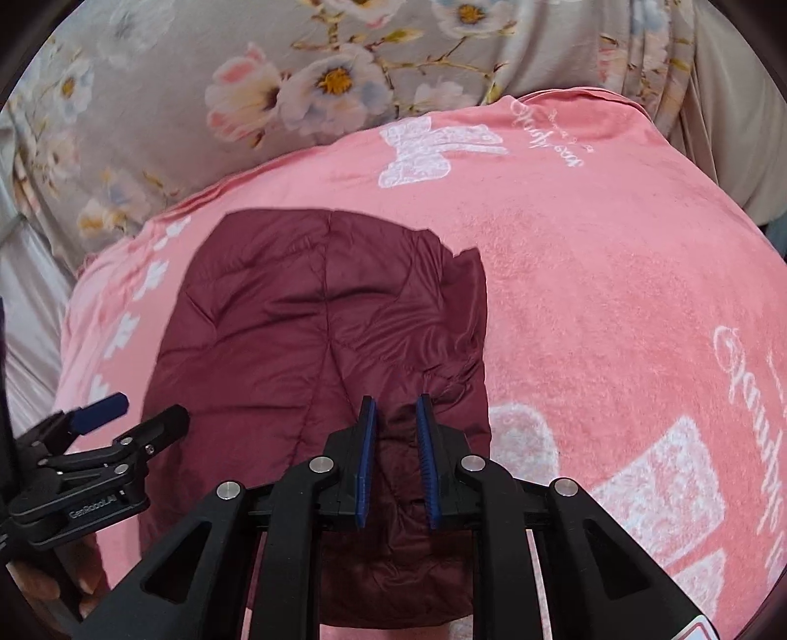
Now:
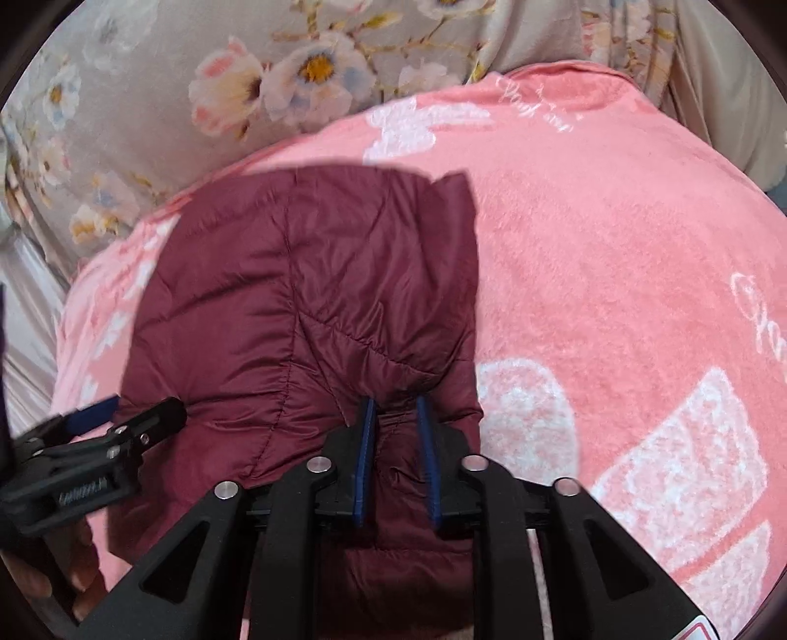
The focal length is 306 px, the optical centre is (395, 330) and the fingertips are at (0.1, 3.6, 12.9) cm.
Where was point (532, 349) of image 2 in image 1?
[528, 397]
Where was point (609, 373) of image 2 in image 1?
[591, 420]
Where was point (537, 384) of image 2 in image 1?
[531, 427]
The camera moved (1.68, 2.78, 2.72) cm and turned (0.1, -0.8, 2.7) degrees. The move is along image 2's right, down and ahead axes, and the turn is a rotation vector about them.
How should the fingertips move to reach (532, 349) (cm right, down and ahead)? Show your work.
Same point in image 1: (528, 397)
Lens distortion: too large to triangulate
Estimated depth: about 14.8 cm
Right of the camera: about 7.1 cm
Down from the camera: about 1.0 cm
From the fingertips = (right, down, depth) - fingertips = (7.1, 1.0, 14.8) - (0.1, 3.6, 12.9) = (7.0, -2.6, 1.9) cm
Would closing now pinch that exact spot? no
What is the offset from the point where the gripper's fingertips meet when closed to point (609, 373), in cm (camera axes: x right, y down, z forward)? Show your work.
Same point in image 1: (591, 420)
Lens distortion: too large to triangulate
Estimated depth: about 12.5 cm
Right of the camera: about 10.8 cm
Down from the camera: about 2.2 cm
From the fingertips = (right, down, depth) - fingertips = (10.8, 2.2, 12.5) - (0.1, 3.6, 12.9) = (10.7, -1.4, -0.4) cm
Would closing now pinch that exact spot? no
